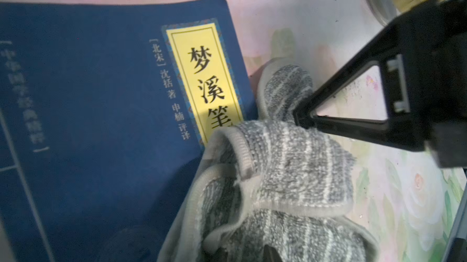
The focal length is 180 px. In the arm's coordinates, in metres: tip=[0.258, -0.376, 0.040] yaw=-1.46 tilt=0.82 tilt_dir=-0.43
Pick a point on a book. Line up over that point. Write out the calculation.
Book: pixel (123, 82)
Where the gripper would land: (245, 249)
Error right in the picture ≈ -0.066 m
Error up in the picture ≈ 0.083 m
Picture right, in the arm's axes = (cos(yaw), sin(yaw)) = (cos(-1.46), sin(-1.46)) = (0.111, -0.994)
Picture up, in the arm's axes = (-sin(yaw), cos(yaw)) = (0.994, 0.111)
Move = error right × picture right + error up × picture up = -0.066 × (0.111, -0.994) + 0.083 × (0.994, 0.111) = (0.075, 0.075) m
Goal = tip + move = (0.258, -0.376) + (0.075, 0.075) = (0.333, -0.301) m
Length of the move = √(0.075² + 0.075²) = 0.106 m
Lined up before moving (within 0.02 m)? 0.106 ≥ 0.02, so no
